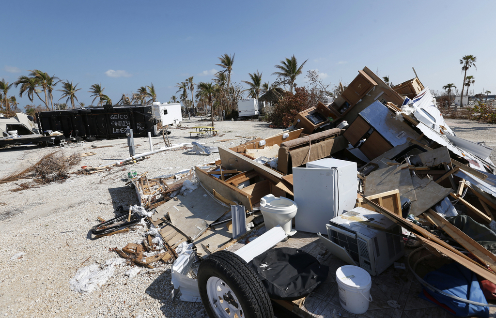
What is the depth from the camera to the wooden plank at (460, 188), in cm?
405.5
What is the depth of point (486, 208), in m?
3.819
